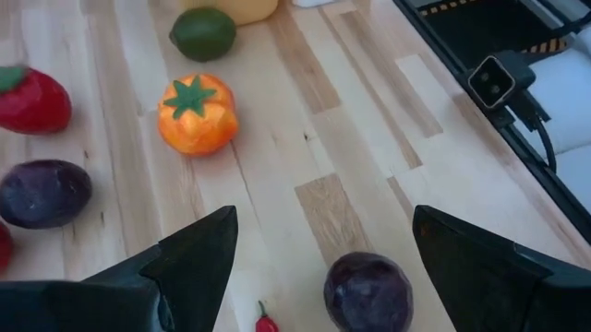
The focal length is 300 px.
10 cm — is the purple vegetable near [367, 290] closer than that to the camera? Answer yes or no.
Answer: no
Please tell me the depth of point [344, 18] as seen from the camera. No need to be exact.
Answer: ~40 cm
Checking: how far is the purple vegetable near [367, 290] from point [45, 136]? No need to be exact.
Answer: ~36 cm
